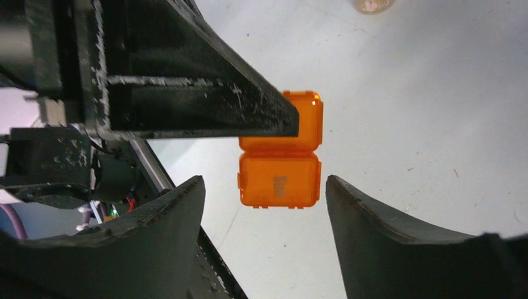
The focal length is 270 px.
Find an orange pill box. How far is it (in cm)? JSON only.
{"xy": [279, 174], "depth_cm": 12.9}
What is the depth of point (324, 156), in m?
0.298
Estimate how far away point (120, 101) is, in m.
0.109
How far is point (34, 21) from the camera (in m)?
0.097
